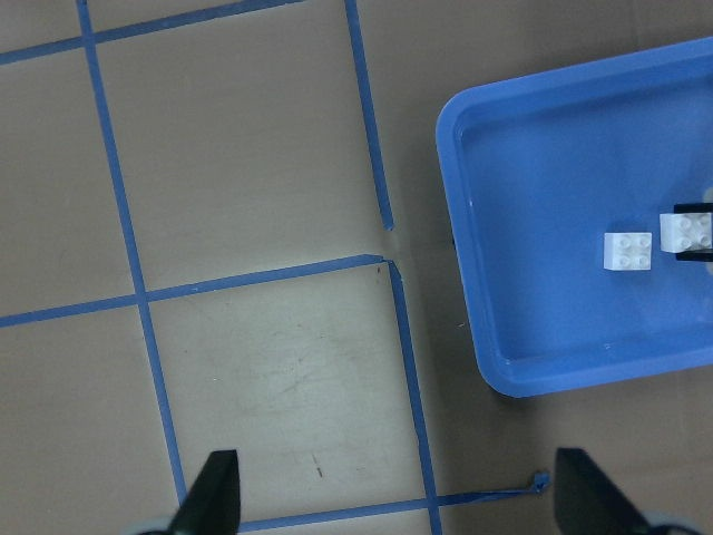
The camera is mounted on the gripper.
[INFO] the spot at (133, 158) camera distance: 47.8 cm
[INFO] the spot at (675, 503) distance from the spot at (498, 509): 16.3 cm
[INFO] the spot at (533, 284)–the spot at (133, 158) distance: 38.4 cm
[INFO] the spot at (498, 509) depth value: 48.9 cm
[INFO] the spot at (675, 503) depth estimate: 47.8 cm
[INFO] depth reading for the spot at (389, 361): 48.2 cm
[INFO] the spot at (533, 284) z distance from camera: 46.7 cm
